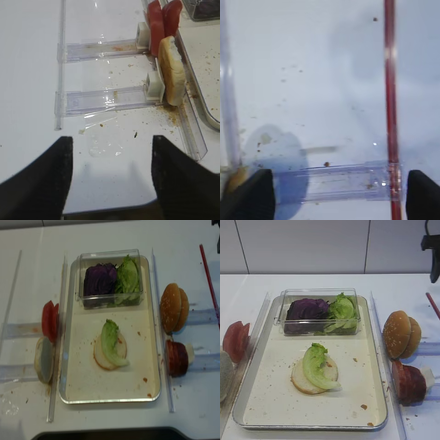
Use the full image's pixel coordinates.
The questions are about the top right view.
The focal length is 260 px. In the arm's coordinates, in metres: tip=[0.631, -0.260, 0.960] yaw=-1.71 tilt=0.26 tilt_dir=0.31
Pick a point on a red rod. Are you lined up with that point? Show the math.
Red rod: at (390, 105)
Where the gripper would land: (355, 129)
Error right in the picture ≈ 0.035 m
Error up in the picture ≈ 0.025 m
Picture right, in the arm's axes = (cos(yaw), sin(yaw)) = (cos(-1.71), sin(-1.71)) = (-0.139, -0.990)
Picture up, in the arm's axes = (-sin(yaw), cos(yaw)) = (0.990, -0.139)
Move = error right × picture right + error up × picture up = 0.035 × (-0.139, -0.990) + 0.025 × (0.990, -0.139) = (0.020, -0.038) m
New position = tip + move = (0.631, -0.260) + (0.020, -0.038) = (0.651, -0.298) m
Length of the move = √(0.020² + (-0.038)²) = 0.043 m
Lined up (within 0.02 m)? 0.043 ≥ 0.02, so no
